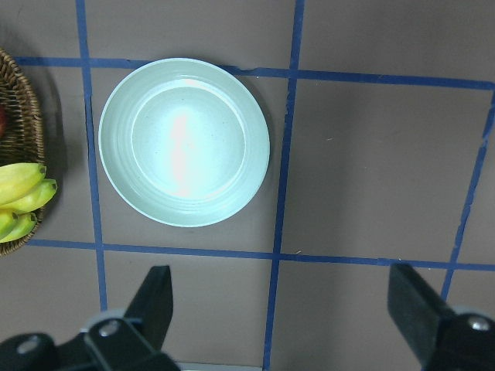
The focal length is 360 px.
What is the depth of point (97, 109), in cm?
42.6
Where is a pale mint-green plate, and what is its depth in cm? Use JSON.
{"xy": [184, 141], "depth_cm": 42.9}
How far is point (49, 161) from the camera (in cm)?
44.6
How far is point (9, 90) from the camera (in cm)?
41.1
